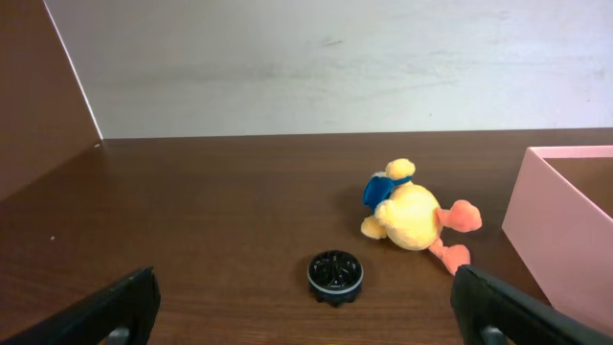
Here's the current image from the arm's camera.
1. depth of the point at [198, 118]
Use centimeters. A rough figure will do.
~64 centimeters
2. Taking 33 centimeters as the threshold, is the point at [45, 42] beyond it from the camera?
yes
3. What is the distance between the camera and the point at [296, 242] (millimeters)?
~359 millimeters
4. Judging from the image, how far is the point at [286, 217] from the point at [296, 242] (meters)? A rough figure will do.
~0.05 meters
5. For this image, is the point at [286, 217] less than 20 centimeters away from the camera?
no
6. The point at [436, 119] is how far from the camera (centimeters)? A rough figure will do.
~59 centimeters
